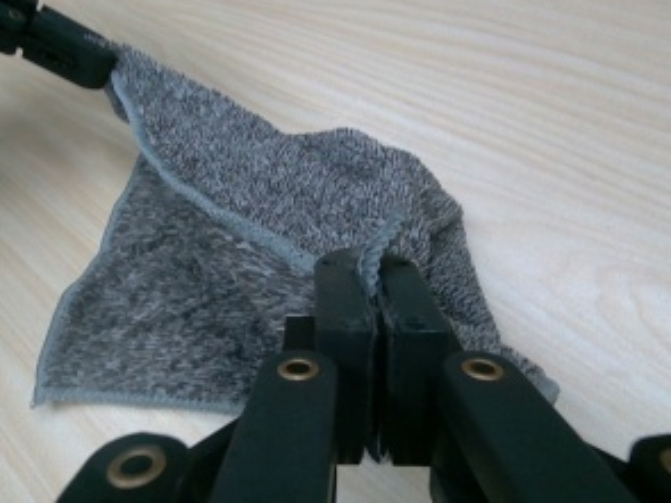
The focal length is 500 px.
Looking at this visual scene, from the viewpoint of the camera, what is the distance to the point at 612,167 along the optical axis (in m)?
0.23

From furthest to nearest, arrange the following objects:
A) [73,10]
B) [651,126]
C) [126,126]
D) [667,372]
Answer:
[73,10] → [126,126] → [651,126] → [667,372]

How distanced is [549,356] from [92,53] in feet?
0.84

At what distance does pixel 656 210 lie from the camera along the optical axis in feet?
0.71

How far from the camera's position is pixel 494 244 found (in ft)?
0.72

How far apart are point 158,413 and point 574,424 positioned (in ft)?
0.54

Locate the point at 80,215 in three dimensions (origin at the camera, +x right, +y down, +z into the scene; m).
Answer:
(-0.143, -0.020, 0.271)

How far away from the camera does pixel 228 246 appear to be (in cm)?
23.0

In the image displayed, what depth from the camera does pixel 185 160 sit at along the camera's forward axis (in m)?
0.23

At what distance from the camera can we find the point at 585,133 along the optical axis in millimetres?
241

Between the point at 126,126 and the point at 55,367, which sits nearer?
the point at 55,367

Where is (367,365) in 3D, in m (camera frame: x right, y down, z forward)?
(0.005, 0.018, 0.080)

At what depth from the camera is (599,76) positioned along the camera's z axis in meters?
0.26

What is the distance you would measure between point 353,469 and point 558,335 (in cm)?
9.5

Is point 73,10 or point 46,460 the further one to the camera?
point 73,10

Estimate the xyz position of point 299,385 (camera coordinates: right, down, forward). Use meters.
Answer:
(-0.005, 0.019, 0.069)

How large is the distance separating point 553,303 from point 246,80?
0.21 meters

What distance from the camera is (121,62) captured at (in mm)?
255

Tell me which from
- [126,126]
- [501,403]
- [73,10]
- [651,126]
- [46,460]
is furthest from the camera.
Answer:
[73,10]

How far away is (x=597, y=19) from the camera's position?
10.86 inches

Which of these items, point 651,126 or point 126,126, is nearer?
point 651,126

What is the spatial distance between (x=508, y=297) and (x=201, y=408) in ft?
0.45

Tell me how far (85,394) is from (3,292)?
0.09 meters
